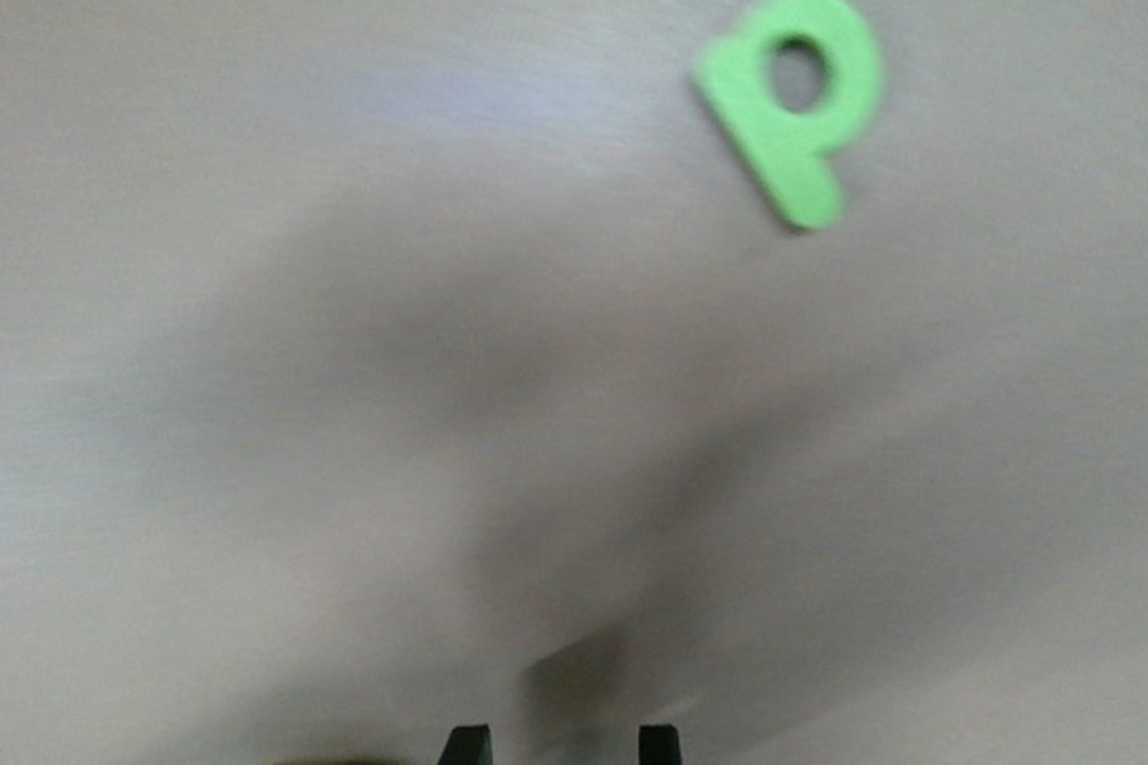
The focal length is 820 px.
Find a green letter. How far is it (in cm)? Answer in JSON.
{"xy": [785, 146], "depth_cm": 13.5}
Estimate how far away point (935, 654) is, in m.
0.173
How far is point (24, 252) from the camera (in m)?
0.152
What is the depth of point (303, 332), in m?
0.155
